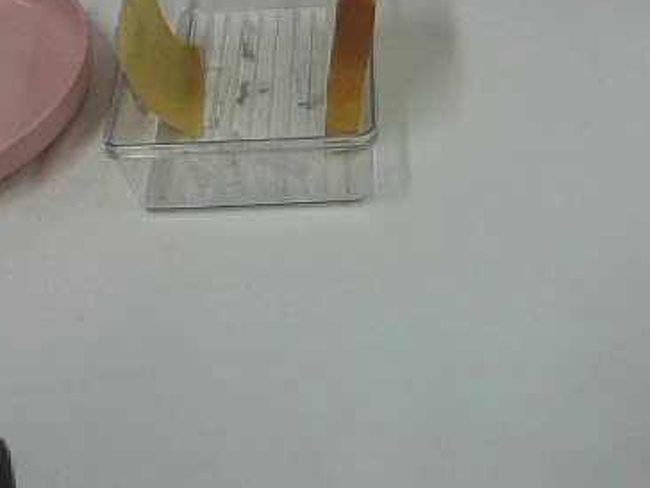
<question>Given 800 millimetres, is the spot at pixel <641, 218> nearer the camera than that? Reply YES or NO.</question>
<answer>YES</answer>
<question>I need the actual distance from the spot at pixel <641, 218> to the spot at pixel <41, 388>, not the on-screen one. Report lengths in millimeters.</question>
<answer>A straight line from the spot at pixel <641, 218> to the spot at pixel <41, 388> would be 294 millimetres long.</answer>
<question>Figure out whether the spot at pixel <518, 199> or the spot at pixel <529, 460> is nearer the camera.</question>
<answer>For the spot at pixel <529, 460> versus the spot at pixel <518, 199>, closer to the camera is the spot at pixel <529, 460>.</answer>
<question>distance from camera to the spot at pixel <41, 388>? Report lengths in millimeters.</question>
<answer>As far as I can tell, the spot at pixel <41, 388> is 402 millimetres from the camera.</answer>
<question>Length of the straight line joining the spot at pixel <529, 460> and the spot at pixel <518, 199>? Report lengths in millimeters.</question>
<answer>The spot at pixel <518, 199> lies at a distance from the spot at pixel <529, 460> of about 146 millimetres.</answer>
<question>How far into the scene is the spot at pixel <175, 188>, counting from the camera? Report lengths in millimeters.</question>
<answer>From where the picture was taken, the spot at pixel <175, 188> is about 456 millimetres away.</answer>
